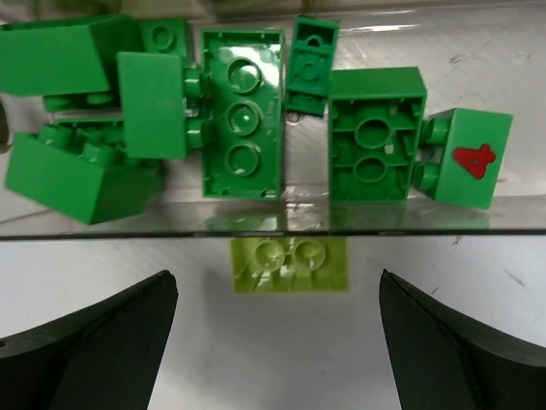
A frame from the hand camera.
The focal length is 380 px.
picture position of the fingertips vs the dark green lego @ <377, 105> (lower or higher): lower
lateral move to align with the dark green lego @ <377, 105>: right by 1.4 inches
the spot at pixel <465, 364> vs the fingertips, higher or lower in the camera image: lower
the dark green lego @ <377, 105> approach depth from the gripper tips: 1.4 inches
